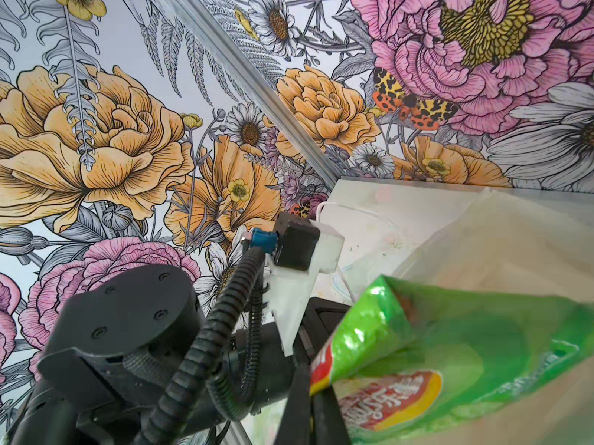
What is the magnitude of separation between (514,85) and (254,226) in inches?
24.01

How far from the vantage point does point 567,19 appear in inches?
10.21

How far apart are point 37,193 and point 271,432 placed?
2.112ft

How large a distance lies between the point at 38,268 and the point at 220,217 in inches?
13.54

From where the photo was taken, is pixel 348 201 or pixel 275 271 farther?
pixel 348 201

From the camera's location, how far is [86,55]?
484 millimetres

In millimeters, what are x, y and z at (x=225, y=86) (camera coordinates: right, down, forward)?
(-168, -304, 627)

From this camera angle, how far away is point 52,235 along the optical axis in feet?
1.609

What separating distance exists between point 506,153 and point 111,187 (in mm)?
751

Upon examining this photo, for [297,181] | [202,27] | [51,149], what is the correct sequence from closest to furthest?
[51,149] → [202,27] → [297,181]

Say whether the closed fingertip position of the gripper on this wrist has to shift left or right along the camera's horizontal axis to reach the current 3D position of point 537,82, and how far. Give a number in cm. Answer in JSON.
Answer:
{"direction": "right", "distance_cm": 30.8}

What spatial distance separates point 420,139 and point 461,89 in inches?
5.54

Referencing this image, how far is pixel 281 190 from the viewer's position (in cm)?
76.7

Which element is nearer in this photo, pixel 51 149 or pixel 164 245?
pixel 51 149

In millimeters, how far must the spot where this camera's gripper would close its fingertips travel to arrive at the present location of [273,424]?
610

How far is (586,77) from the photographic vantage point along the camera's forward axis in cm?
28.5

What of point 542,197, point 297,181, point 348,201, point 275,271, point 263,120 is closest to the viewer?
point 275,271

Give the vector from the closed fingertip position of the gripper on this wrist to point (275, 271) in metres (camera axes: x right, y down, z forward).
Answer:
(-0.019, -0.023, 0.082)

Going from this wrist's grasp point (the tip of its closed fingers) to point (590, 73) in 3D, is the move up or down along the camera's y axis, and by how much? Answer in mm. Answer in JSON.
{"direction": "up", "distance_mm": 217}

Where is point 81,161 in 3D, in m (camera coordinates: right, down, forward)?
(-0.401, -0.106, 0.499)

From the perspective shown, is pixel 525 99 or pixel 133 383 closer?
pixel 133 383

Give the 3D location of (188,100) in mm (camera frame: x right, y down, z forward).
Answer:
(-239, -253, 587)

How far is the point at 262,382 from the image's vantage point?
179 mm

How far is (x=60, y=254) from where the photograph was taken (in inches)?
19.69

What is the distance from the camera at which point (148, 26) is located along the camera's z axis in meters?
0.528

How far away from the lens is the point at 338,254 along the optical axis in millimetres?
177

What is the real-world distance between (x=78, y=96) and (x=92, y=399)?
53.7 centimetres
